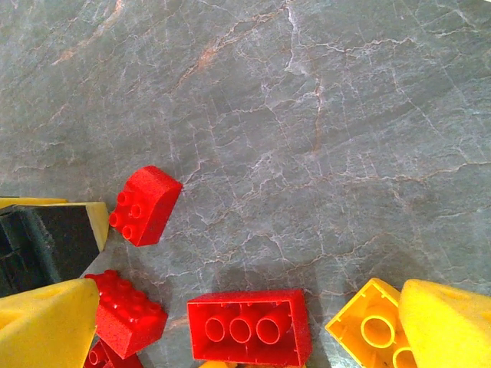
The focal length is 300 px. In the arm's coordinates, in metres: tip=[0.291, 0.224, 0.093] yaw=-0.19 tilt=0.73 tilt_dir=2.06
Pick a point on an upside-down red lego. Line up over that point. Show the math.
Upside-down red lego: at (247, 328)
Going straight down, the gripper lands at: (319, 259)
Gap right in the image ~ -0.035 m
Gap up in the image ~ -0.036 m
Image right, in the arm's axes = (cos(yaw), sin(yaw)) = (cos(-0.19), sin(-0.19)) = (0.982, -0.189)
Image up, in the arm's axes = (-sin(yaw), cos(yaw)) = (0.189, 0.982)
Move = gap right * image right + gap up * image up = -0.035 * (0.982, -0.189) + (-0.036) * (0.189, 0.982) = (-0.041, -0.029) m
Target = tip + move = (0.291, 0.224) + (-0.041, -0.029) = (0.250, 0.195) m
Distance to move = sqrt((-0.041)**2 + (-0.029)**2) = 0.050 m
Lined up before the move (within 0.02 m)? 0.050 >= 0.02, so no
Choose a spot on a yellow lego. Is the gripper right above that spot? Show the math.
Yellow lego: at (368, 330)
Going straight down, the gripper lands at: (319, 259)
Gap right in the image ~ 0.026 m
Gap up in the image ~ -0.025 m
Image right, in the arm's axes = (cos(yaw), sin(yaw)) = (cos(-0.19), sin(-0.19)) = (0.982, -0.189)
Image up, in the arm's axes = (-sin(yaw), cos(yaw)) = (0.189, 0.982)
Move = gap right * image right + gap up * image up = 0.026 * (0.982, -0.189) + (-0.025) * (0.189, 0.982) = (0.021, -0.029) m
Target = tip + move = (0.291, 0.224) + (0.021, -0.029) = (0.312, 0.195) m
Distance to move = sqrt(0.021**2 + (-0.029)**2) = 0.036 m
Lined up (within 0.02 m)? 0.036 >= 0.02, so no
